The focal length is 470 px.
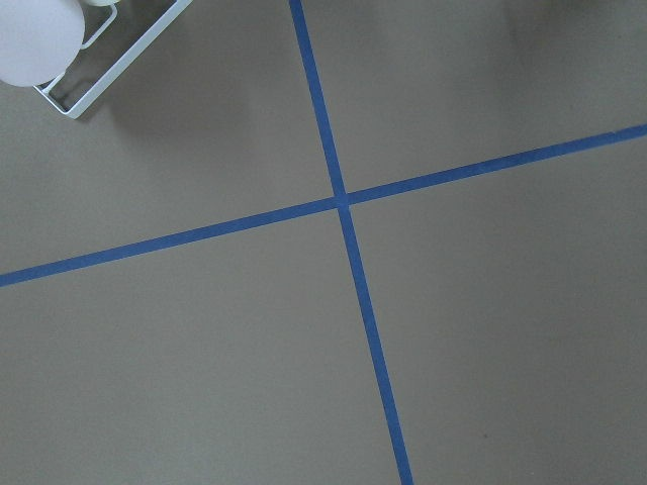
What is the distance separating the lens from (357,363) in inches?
15.57

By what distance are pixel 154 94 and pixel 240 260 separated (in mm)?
158

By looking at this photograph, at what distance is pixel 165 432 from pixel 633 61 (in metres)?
0.502

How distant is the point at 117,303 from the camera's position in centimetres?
40.0

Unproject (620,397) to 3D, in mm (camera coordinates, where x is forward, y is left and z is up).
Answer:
(391, -247, -127)

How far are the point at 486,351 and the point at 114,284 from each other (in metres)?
0.319

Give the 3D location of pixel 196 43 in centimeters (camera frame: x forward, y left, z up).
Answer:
(39.7, 10.7, 17.0)

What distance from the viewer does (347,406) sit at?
39.6cm

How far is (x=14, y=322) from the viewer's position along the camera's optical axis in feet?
1.318

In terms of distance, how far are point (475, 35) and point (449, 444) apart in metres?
0.342

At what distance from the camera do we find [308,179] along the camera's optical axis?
395 millimetres

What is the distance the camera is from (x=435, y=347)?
0.394 meters

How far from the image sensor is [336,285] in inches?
15.57

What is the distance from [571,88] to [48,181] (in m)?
0.448

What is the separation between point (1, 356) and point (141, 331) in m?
0.124

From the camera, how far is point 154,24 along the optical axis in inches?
15.21

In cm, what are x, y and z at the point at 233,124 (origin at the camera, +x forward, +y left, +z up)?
(39.6, 7.7, 10.2)

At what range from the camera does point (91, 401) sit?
1.315 ft
